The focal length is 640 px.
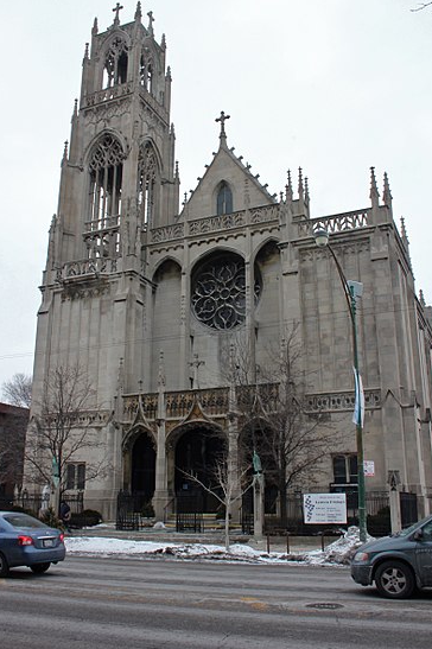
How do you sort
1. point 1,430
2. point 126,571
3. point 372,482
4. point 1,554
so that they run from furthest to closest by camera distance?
point 1,430
point 372,482
point 126,571
point 1,554

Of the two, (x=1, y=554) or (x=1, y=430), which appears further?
(x=1, y=430)

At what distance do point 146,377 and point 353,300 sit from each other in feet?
67.1

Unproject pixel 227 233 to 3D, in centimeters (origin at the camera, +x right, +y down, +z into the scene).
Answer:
(65, -530, 3707)

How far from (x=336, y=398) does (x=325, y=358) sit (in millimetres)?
2108

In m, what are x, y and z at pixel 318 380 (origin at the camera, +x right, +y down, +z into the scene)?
(4.94, 2.68, 30.91)

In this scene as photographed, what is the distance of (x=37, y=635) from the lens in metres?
7.27

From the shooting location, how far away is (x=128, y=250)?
37963mm

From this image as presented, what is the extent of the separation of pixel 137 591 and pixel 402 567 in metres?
4.44

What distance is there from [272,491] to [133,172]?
70.9ft

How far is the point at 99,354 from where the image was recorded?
121 ft

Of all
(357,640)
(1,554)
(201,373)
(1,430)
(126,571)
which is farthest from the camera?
(1,430)

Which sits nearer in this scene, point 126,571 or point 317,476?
point 126,571

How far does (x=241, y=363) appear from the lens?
33362mm

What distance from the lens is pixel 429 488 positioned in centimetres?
2968

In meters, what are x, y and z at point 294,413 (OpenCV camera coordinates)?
(3.29, 3.70, 26.78)

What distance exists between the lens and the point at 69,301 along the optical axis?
3909 cm

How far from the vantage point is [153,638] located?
7074 millimetres

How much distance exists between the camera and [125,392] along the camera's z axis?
35.0 meters

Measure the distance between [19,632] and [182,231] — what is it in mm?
32771

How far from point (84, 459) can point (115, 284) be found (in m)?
10.2

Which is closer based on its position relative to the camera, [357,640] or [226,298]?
[357,640]

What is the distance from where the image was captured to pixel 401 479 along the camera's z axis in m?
27.4
